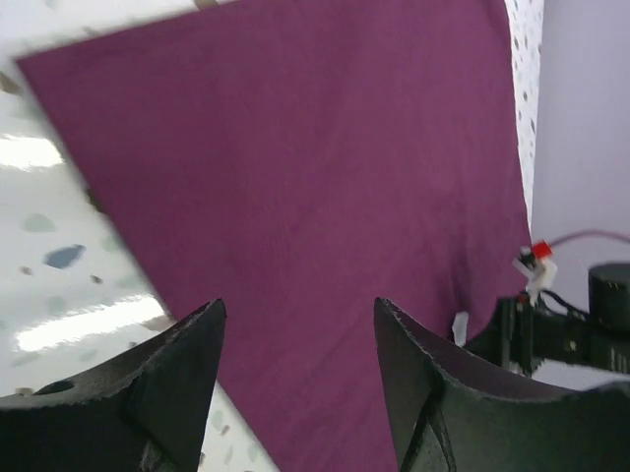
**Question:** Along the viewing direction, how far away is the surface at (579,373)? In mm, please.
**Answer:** 765 millimetres.

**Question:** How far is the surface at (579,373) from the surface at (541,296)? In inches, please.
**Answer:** 17.0 inches.

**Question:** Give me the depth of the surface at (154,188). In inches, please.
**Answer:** 9.5 inches.

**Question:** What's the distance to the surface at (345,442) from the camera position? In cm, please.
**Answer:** 40.5 centimetres.

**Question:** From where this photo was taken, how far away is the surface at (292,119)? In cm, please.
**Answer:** 31.1 centimetres.

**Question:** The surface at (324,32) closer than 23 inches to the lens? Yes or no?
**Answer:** Yes.

